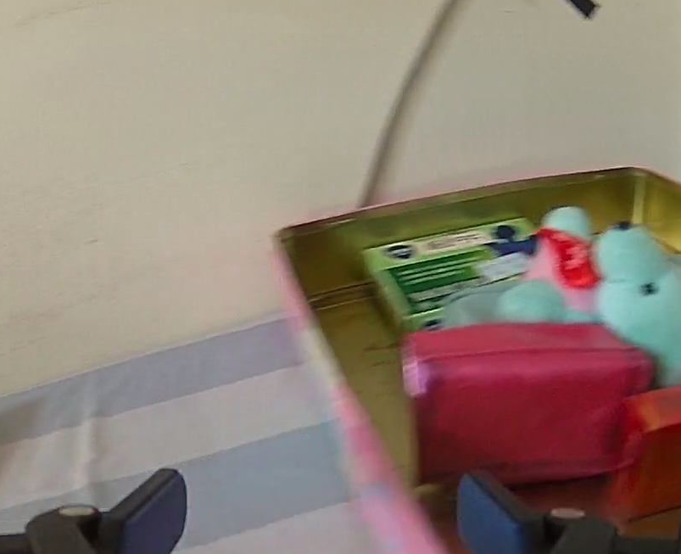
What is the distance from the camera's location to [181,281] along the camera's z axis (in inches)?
16.46

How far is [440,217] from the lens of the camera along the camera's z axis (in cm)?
44.1

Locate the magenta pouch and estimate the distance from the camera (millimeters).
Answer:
[521,407], 246 millimeters

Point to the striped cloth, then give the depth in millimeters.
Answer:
[182, 416], 351 millimeters

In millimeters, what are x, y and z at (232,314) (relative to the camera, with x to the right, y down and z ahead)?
(-76, 26, 443)

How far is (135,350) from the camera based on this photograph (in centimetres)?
42.3

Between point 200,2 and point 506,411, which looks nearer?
point 506,411

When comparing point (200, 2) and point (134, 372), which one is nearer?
point (200, 2)

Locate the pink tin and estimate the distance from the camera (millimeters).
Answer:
(378, 467), 212 millimeters

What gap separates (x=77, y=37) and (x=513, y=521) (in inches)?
13.31

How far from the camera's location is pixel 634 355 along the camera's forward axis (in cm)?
24.8

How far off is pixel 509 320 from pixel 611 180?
0.237 m

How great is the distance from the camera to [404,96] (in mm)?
426

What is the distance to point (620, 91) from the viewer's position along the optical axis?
0.501 m

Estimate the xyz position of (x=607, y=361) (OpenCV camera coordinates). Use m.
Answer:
(0.111, 0.033, 0.245)

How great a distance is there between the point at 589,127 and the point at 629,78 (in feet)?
0.211

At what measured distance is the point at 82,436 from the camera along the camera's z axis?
0.341 metres

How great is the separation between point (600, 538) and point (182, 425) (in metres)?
0.288

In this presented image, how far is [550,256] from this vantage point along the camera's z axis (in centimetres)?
30.7
